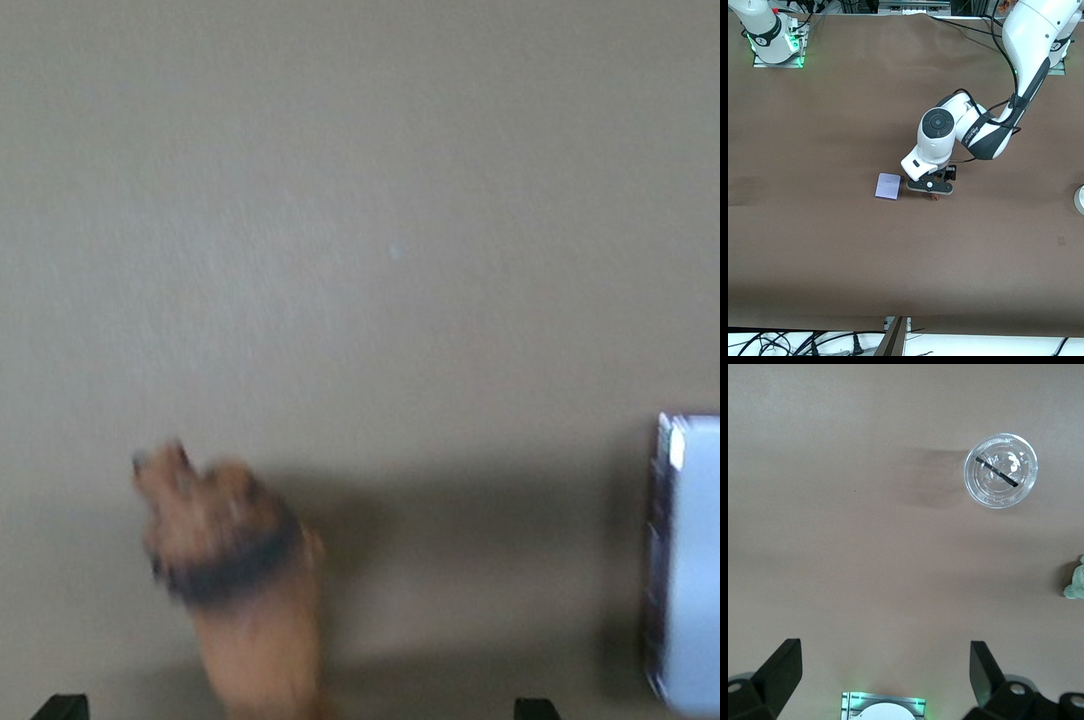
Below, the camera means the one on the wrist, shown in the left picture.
Input: Determine the lateral and vertical displacement of the end effector required to align it with the lion statue seen at (241, 630) in the tool frame.
Output: left 15 millimeters and up 18 millimeters
Input: What is the forward (approach-axis) distance from the jaw tips to the lion statue seen at (241, 630)?
Output: approximately 5 millimeters
